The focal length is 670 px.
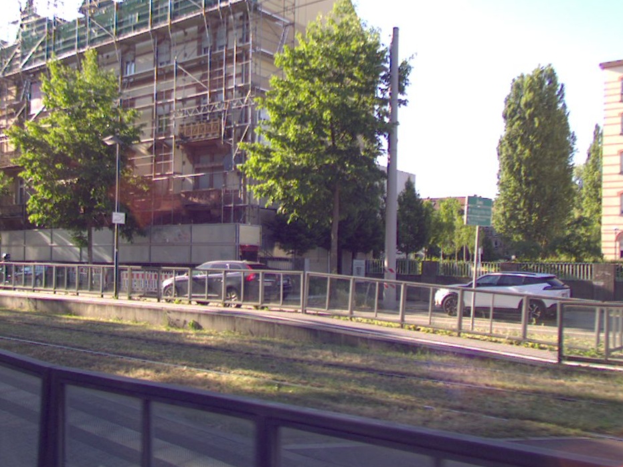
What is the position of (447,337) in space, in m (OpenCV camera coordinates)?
(2.50, 1.91, 13.04)

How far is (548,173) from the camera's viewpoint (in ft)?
260

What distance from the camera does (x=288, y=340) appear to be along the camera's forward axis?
12.4m

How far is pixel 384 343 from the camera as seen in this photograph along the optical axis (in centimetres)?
1158

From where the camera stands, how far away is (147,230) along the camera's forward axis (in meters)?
35.8

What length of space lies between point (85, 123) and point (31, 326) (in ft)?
74.1

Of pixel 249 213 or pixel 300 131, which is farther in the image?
pixel 249 213

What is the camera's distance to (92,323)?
585 inches

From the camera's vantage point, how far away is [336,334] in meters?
12.1

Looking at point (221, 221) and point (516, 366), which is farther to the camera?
point (221, 221)

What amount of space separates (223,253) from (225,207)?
2.88 meters

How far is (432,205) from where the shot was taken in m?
49.6

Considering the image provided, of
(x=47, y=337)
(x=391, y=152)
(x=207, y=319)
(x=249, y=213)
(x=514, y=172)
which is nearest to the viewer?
(x=47, y=337)

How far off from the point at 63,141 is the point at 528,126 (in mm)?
59561

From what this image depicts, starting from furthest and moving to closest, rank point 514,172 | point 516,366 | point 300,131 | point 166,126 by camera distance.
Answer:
point 514,172
point 166,126
point 300,131
point 516,366

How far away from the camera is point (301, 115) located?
2526 cm

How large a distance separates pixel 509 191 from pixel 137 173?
169 feet

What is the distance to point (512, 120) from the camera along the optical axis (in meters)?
80.1

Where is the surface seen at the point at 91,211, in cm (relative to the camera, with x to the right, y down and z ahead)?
(-1198, -116, 3506)

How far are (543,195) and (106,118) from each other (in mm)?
56517

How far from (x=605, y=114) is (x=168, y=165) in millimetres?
52010

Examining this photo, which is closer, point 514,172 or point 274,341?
point 274,341

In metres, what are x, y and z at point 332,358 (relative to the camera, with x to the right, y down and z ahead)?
(0.30, 1.85, 10.30)
